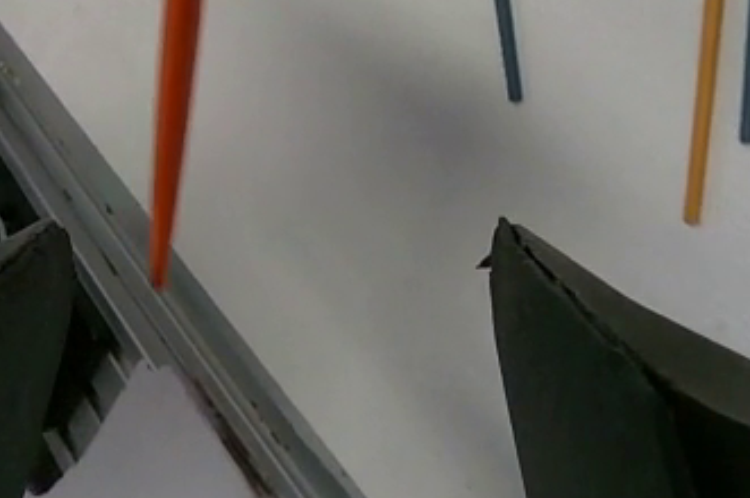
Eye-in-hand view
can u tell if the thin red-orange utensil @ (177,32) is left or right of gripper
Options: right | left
left

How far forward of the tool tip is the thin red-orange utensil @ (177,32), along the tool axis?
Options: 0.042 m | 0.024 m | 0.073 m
0.024 m

